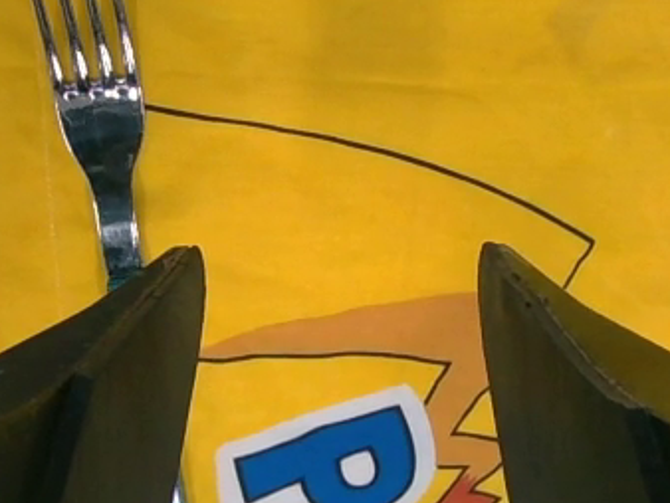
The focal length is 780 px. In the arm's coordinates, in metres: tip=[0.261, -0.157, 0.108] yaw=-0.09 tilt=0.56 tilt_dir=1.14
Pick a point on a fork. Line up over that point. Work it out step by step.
Fork: at (100, 105)
Where the gripper would land: (279, 127)
Gap right in the picture ~ -0.051 m
Gap up in the picture ~ 0.010 m
Picture right, in the arm's axes = (cos(yaw), sin(yaw)) = (cos(-0.09), sin(-0.09)) = (0.996, -0.090)
Picture up, in the arm's axes = (-sin(yaw), cos(yaw)) = (0.090, 0.996)
Move = gap right * picture right + gap up * picture up = -0.051 * (0.996, -0.090) + 0.010 * (0.090, 0.996) = (-0.050, 0.015) m
New position = tip + move = (0.261, -0.157) + (-0.050, 0.015) = (0.211, -0.142) m
Length of the move = sqrt((-0.050)**2 + 0.015**2) = 0.052 m
Lined up already (within 0.02 m)? 0.052 >= 0.02, so no
